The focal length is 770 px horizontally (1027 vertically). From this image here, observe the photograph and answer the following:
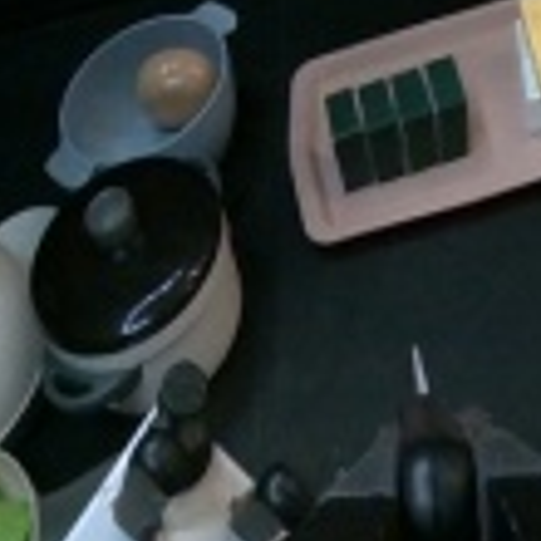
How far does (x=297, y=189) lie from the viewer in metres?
0.533

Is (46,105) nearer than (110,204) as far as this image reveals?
No

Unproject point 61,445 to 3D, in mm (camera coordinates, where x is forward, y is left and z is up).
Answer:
(492, 124, -80)

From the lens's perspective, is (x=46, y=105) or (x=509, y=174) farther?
(x=46, y=105)

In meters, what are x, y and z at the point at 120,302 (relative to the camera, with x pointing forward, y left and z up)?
(0.450, 0.081, -0.014)

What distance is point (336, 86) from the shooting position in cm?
57.8

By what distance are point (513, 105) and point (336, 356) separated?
0.189m

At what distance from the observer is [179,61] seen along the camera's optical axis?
59.2cm

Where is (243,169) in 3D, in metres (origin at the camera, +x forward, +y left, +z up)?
(0.575, 0.017, 0.054)

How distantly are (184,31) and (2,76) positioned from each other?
0.192 m

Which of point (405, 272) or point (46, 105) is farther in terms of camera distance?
point (46, 105)

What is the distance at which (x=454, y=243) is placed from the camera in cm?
48.5

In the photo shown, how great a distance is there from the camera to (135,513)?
0.310 meters

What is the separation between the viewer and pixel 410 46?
577mm

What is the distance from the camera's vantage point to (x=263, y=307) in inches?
19.78

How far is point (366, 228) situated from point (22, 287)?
21.2cm

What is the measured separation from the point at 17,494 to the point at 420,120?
289 millimetres

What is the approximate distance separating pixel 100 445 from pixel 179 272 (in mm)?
100

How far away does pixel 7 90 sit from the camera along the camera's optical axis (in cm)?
70.5

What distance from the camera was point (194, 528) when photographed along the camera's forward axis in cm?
31.8

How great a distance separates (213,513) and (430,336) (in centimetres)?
18.4
